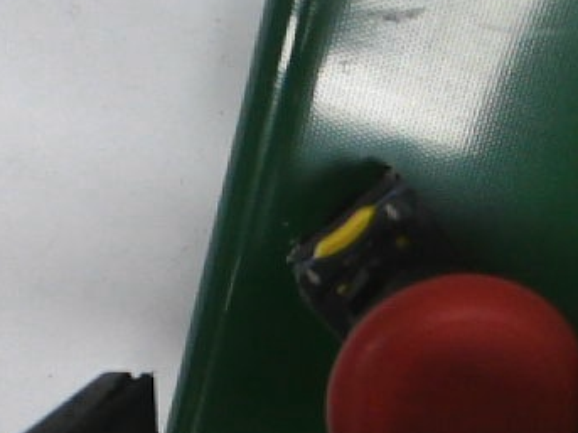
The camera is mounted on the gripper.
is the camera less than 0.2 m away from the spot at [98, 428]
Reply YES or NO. YES
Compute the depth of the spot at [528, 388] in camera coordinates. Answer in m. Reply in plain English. 0.114 m, roughly.
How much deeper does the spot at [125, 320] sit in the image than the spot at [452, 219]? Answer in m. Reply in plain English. 0.077 m farther.
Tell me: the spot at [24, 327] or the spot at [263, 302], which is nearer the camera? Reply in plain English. Closer: the spot at [263, 302]
